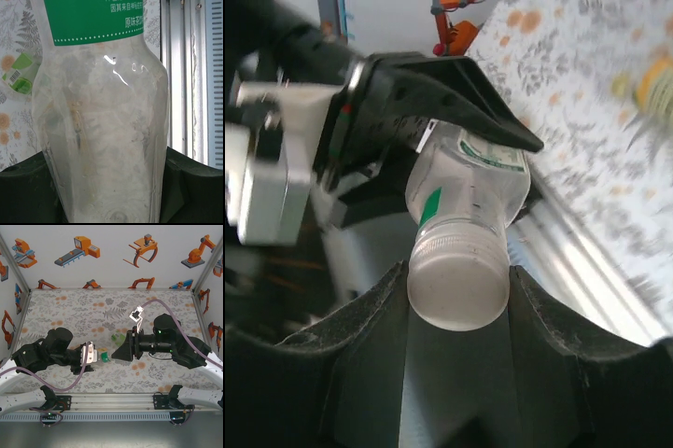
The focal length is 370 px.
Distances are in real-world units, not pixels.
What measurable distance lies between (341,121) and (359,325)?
0.13m

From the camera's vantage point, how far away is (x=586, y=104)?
0.50m

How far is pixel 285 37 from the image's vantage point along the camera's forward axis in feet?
0.70

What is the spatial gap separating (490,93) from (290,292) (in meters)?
3.13

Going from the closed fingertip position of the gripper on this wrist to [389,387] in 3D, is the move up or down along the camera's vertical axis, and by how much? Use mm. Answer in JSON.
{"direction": "down", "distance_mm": 22}

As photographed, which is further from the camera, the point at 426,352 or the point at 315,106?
the point at 426,352

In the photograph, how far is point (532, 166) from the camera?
0.56 metres

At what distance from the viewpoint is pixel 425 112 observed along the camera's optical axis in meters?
0.19

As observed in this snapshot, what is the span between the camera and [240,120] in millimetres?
139

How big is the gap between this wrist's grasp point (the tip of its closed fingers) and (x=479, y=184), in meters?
0.05

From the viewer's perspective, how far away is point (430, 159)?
0.660 feet

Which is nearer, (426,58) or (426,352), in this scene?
(426,58)

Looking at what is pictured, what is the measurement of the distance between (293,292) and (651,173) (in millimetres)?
3005

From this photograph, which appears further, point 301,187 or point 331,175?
point 331,175

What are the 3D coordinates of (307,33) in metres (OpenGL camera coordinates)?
(-0.083, 0.112, -0.217)

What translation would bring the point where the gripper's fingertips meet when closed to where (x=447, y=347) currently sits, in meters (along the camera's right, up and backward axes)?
(-0.007, -0.199, -0.497)

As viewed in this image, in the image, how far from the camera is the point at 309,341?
69 mm

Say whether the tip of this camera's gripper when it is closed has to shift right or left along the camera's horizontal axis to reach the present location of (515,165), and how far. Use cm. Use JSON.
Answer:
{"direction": "right", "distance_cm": 3.3}

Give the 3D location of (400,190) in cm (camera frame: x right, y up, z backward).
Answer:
(-3.1, 2.1, -23.5)

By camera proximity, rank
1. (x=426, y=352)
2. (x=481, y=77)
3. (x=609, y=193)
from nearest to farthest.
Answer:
1. (x=481, y=77)
2. (x=609, y=193)
3. (x=426, y=352)

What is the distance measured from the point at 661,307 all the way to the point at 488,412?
309 mm

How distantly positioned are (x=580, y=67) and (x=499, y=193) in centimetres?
41.3

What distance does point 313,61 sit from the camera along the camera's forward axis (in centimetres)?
21.1

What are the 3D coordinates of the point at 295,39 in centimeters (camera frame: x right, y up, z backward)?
(-8.9, 10.6, -21.4)

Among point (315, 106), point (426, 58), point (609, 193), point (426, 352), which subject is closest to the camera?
point (315, 106)

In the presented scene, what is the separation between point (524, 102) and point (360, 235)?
52.9cm

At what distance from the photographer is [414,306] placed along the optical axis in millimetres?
138
